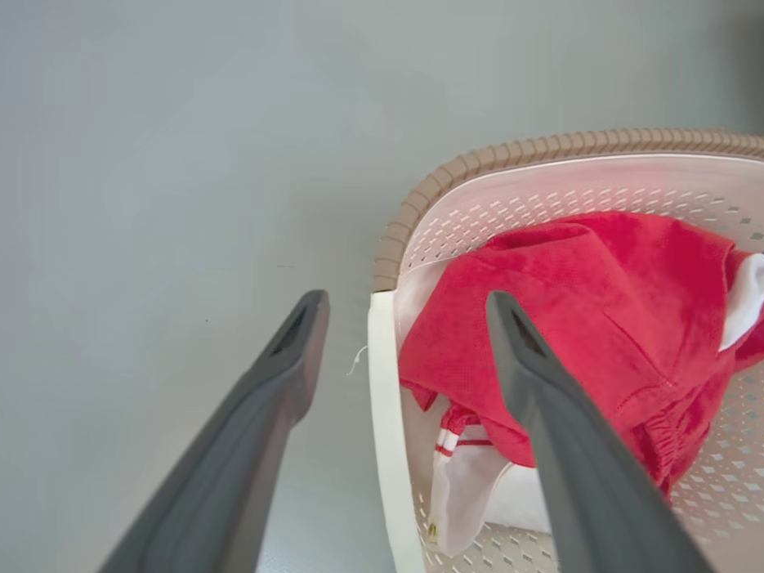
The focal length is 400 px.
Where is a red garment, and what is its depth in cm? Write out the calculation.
Position in the image: (618, 279)
Edge pixels: (464, 254), (719, 405)
Span in pixels = sqrt((719 - 464)^2 + (405 - 254)^2) = 296 px
Physical span ≈ 16.5 cm
Depth = focal length * physical span / span in pixels = 400 * 16.5 / 296 = 22.3 cm
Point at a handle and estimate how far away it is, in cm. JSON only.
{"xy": [625, 546], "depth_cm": 5.3}
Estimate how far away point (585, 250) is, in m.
0.230
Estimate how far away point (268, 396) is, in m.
0.078
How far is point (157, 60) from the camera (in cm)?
29.4
